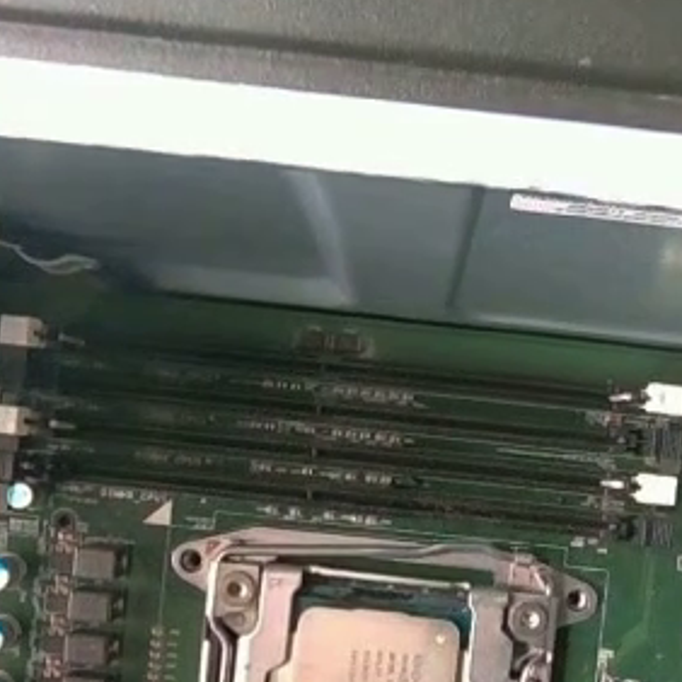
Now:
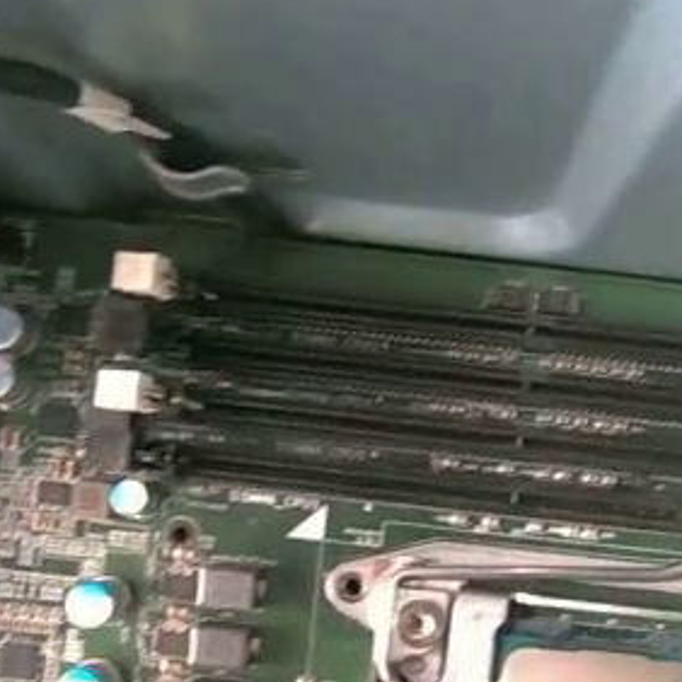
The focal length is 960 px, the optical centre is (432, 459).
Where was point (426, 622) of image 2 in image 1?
[243, 587]
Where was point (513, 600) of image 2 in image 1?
[308, 571]
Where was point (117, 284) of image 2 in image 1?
[2, 339]
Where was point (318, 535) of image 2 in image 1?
[166, 522]
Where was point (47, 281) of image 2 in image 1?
out of view
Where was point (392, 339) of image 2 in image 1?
[221, 372]
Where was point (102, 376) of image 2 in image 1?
out of view
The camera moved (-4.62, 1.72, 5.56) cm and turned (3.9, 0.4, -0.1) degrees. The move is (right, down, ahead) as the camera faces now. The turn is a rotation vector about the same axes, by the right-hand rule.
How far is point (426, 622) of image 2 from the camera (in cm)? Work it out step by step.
In image 1: (243, 587)
Lens distortion: small
Corrected for the turn = (243, 587) rotated by (-3.9, -0.4, 0.1) degrees = (234, 654)
Shift in x = 234 - 426 = -192 px
Pixels from centre = 234 - 432 = -198 px
Depth = (focal length * move right - pixels from centre * move ahead) / shift = (960 * (-4.62) - (-198) * 5.56) / (-192) = (-4435.2 - (-1100.88)) / (-192) = -3334.32 / (-192) = 17.4 cm
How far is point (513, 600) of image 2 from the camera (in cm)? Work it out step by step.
In image 1: (308, 571)
Lens distortion: small
Corrected for the turn = (308, 571) rotated by (-3.9, -0.4, 0.1) degrees = (300, 638)
Shift in x = 300 - 513 = -213 px
Pixels from centre = 300 - 432 = -132 px
Depth = (focal length * move right - pixels from centre * move ahead) / shift = (960 * (-4.62) - (-132) * 5.56) / (-213) = (-4435.2 - (-733.92)) / (-213) = -3701.28 / (-213) = 17.4 cm
